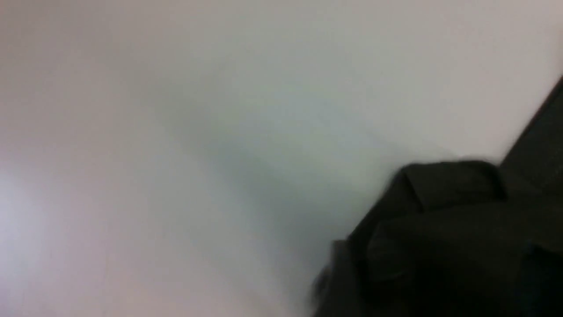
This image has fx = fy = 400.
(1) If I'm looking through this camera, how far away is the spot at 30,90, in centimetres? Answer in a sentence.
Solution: The camera sees the spot at 30,90 at a depth of 49.3 cm.
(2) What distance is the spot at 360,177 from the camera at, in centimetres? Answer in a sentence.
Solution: The distance between the lens and the spot at 360,177 is 26.3 cm.
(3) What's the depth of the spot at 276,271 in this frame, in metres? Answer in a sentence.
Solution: The spot at 276,271 lies at roughly 0.278 m from the camera.
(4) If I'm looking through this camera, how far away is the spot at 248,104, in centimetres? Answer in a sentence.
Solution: From the lens, the spot at 248,104 is about 32.2 cm away.
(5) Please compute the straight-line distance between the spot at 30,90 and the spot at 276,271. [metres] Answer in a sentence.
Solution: A straight line from the spot at 30,90 to the spot at 276,271 would be 0.412 m long.
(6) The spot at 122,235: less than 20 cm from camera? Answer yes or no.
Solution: No
